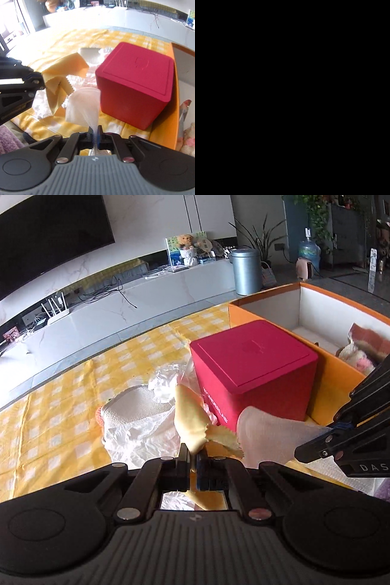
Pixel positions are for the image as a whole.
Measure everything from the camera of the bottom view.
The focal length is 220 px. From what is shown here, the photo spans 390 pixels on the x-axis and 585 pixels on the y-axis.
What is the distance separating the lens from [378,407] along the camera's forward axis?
4.78 inches

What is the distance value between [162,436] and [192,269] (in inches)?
67.44

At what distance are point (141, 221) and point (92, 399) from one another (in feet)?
5.690

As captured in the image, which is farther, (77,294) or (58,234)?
(77,294)

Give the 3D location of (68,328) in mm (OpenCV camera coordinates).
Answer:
(-936, -460, 1426)

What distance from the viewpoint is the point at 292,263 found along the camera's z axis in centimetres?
230.4

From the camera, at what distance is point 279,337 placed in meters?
0.253

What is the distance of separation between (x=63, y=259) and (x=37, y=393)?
1372mm

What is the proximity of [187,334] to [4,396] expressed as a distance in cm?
174.6

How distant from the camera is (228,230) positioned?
5.798 ft

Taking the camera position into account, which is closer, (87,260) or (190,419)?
(190,419)

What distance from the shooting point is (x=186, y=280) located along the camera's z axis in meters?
1.667

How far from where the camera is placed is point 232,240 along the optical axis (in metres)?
1.847

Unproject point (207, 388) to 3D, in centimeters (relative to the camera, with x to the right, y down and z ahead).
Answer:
(1.5, -0.2, 26.5)

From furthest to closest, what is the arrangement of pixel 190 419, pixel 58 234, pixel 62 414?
1. pixel 58 234
2. pixel 62 414
3. pixel 190 419

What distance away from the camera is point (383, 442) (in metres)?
0.081

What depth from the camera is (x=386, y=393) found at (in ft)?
0.369
